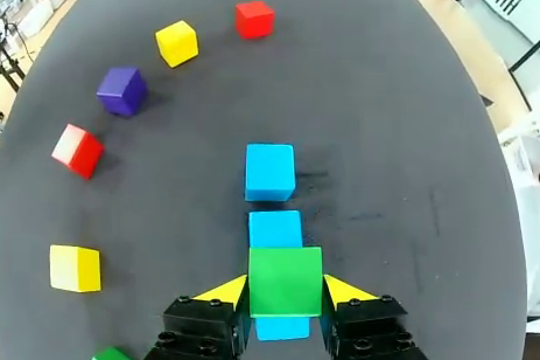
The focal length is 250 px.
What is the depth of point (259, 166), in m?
0.15
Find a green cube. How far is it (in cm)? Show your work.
Position in the image: (285, 281)
Edges: (248, 283), (322, 281)
Size in pixels = sqrt((322 - 248)**2 + (283 - 281)**2) = 74 px
Real size ~ 3.0 cm
Distance from the camera = focal length * real size / size in pixels = 250 * 3.0 / 74 = 10.1 cm
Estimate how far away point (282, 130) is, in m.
0.19
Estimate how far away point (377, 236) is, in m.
0.18
